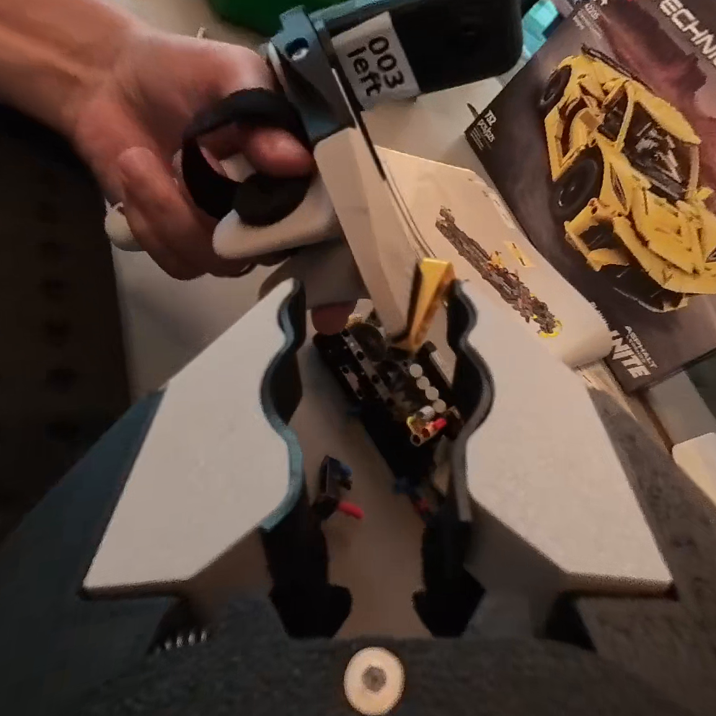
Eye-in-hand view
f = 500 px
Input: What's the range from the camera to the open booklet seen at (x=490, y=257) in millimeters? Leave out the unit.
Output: 485
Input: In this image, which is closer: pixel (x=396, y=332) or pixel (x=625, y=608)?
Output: pixel (x=625, y=608)
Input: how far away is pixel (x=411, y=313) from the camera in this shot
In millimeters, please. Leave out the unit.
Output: 137
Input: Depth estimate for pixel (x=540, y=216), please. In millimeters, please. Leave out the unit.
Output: 559
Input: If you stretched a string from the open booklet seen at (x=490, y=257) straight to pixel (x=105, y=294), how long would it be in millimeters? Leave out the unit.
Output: 361
